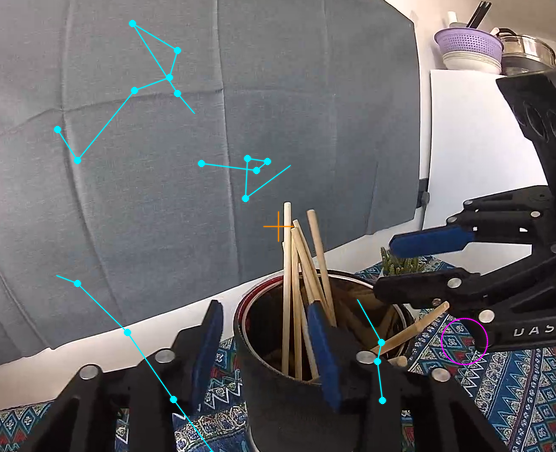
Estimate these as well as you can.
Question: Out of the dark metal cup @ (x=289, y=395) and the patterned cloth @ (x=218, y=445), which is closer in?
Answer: the dark metal cup

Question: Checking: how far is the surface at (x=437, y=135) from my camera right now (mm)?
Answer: 664 mm

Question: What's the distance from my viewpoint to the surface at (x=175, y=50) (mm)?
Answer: 257 mm

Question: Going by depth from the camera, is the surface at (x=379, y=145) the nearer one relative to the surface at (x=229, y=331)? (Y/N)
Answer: N

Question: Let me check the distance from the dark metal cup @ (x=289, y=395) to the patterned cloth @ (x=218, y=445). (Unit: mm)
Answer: 157 mm

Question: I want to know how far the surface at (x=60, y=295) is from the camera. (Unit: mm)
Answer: 249 mm

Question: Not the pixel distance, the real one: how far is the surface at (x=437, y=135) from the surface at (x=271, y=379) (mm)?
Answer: 827 mm

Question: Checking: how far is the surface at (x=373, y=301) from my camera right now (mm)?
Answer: 165 mm

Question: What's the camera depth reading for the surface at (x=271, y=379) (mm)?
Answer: 105 mm

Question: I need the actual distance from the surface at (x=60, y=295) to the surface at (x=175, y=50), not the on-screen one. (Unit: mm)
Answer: 354 mm

